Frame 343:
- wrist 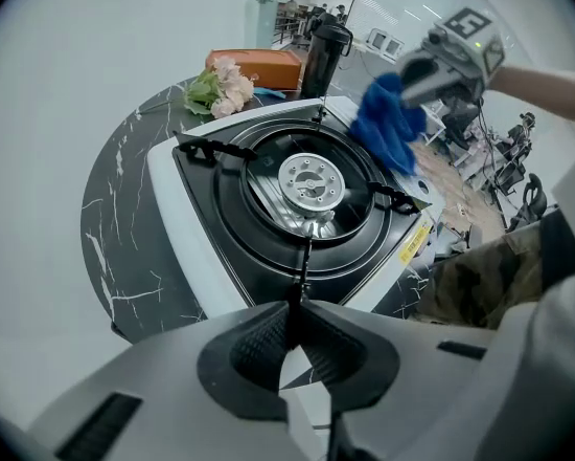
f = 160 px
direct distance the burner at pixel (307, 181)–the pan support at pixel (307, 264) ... 8 cm.
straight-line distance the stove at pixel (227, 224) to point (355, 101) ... 56 cm.
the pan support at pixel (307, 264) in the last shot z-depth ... 13 cm.
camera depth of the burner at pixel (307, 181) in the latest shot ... 15 cm.
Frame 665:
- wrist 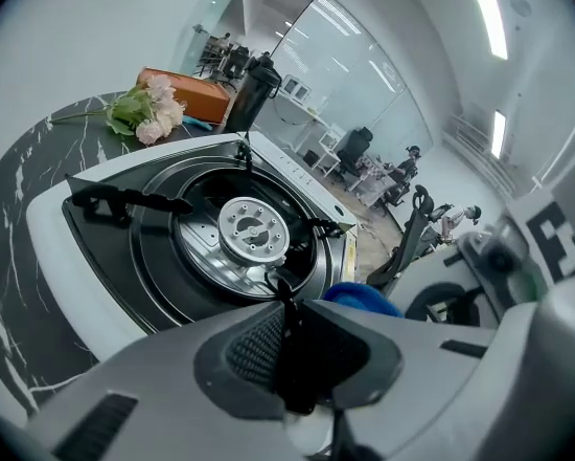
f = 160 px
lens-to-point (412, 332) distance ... 5 cm.
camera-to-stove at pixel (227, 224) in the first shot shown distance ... 12 cm.
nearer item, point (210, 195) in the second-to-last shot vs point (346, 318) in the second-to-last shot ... Point (346, 318) in the second-to-last shot.
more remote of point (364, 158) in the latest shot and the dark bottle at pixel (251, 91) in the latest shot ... Point (364, 158) in the latest shot.
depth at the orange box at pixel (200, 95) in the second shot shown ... 30 cm.
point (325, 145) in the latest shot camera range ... 261 cm.
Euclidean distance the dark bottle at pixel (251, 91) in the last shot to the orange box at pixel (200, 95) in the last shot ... 13 cm.
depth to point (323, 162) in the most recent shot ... 278 cm.
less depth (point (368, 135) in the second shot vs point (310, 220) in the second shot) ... Point (310, 220) in the second shot.
